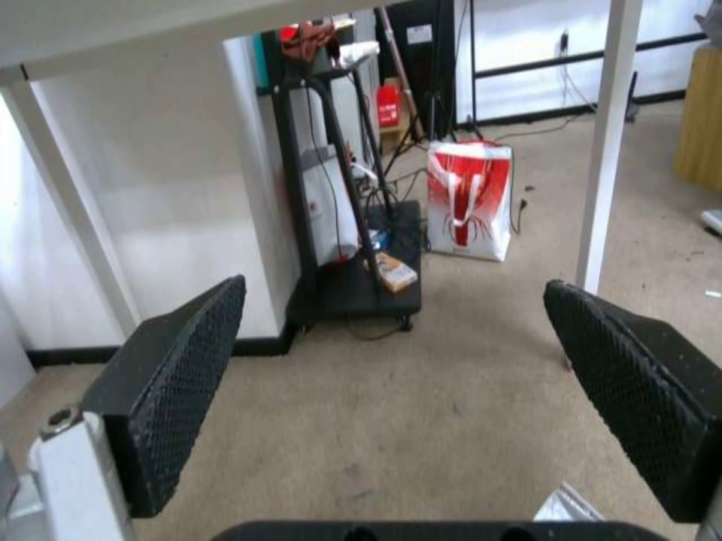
| camera-to-point at 280,413 distance (mm) | 914 |
| more distant: the point at 627,277 or the point at 309,43 | point at 627,277 |
| farther target (the point at 447,300, the point at 418,415) | point at 447,300 |
| camera-to-point at 117,297 distance (mm) | 1005 |
| sensor-to-point at 32,299 distance (mm) | 1138 |
